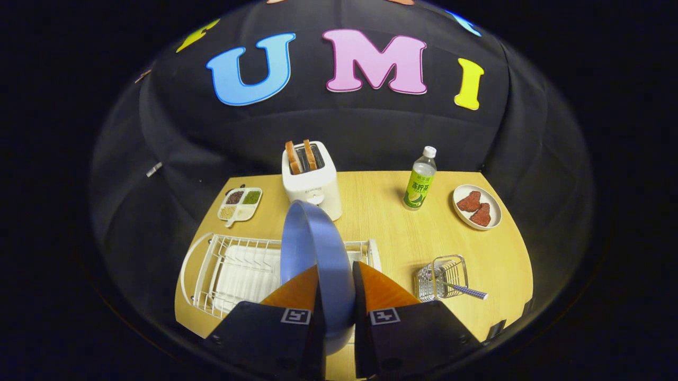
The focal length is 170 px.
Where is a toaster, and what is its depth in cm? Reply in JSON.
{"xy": [311, 187], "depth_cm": 34.3}
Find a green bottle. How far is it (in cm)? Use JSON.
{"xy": [425, 168], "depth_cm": 38.3}
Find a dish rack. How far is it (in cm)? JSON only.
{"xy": [239, 275], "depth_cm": 32.5}
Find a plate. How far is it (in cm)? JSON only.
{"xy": [462, 191], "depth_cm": 49.7}
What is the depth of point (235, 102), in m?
0.42
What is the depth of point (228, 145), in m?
0.56
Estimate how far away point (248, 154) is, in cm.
60.2
